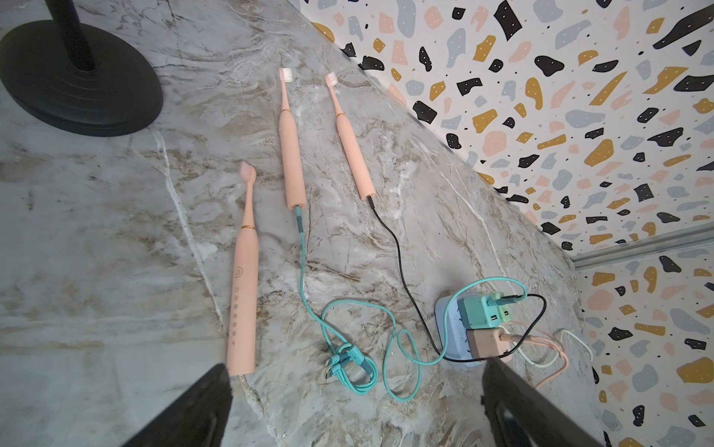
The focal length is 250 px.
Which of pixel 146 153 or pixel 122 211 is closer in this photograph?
pixel 122 211

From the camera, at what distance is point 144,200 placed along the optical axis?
24.7 centimetres

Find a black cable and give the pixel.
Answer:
(398, 251)

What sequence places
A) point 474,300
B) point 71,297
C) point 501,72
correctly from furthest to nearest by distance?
point 501,72
point 474,300
point 71,297

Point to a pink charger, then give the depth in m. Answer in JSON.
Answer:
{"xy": [485, 342], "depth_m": 0.344}

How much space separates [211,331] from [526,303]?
0.595m

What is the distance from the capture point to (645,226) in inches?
24.84

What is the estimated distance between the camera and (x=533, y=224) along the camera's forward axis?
72.5cm

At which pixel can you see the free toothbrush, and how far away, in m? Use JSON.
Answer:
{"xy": [243, 301], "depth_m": 0.244}

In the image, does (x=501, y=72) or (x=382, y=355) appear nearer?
(x=382, y=355)

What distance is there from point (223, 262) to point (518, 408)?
267mm

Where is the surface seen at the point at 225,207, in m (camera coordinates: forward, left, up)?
(0.283, 0.144, 0.026)

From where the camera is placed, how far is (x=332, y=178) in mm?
375

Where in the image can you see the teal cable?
(304, 271)

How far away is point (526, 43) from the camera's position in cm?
42.9

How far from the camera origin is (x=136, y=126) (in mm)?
258

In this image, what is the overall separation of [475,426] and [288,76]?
56.8 centimetres

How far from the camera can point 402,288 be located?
377 millimetres

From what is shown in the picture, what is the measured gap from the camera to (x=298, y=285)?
29.9cm

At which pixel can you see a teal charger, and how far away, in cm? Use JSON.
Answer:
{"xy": [476, 311], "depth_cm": 35.1}

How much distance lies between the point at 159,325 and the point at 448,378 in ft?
1.202

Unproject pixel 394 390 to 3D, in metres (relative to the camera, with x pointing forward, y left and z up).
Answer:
(0.318, -0.052, -0.187)
